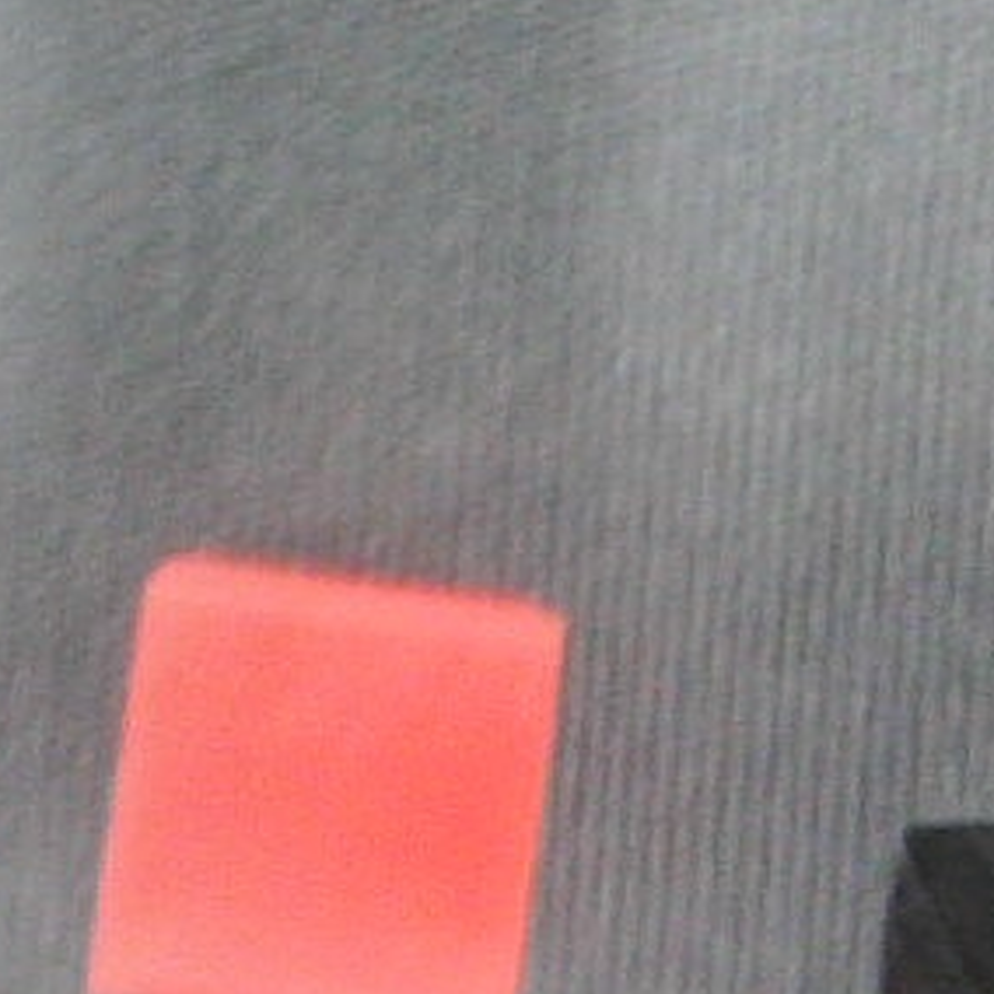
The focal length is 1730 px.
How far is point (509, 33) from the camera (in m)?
0.18
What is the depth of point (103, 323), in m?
0.18
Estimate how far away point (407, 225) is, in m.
0.18
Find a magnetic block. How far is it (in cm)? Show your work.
Position in the image: (337, 736)
Edges: (116, 778), (536, 838)
Apparent span = √((536 - 116)² + (838 - 778)²) = 424 px
Real span ≈ 3.6 cm
Depth = focal length × real span / apparent span = 1730 × 3.6 / 424 = 14.7 cm
